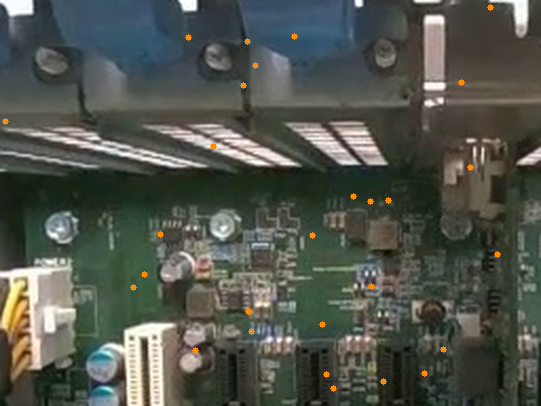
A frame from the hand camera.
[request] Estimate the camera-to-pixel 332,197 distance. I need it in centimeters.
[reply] 21.4 cm.
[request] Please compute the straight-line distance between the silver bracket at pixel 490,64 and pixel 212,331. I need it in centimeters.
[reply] 13.0 cm.
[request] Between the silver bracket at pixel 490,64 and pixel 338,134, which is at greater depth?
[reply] Pixel 338,134.
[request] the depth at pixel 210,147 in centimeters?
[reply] 15.8 cm.
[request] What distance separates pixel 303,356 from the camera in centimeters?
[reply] 20.4 cm.
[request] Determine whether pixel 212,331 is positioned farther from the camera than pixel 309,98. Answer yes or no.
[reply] Yes.
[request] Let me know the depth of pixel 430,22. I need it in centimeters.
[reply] 10.3 cm.
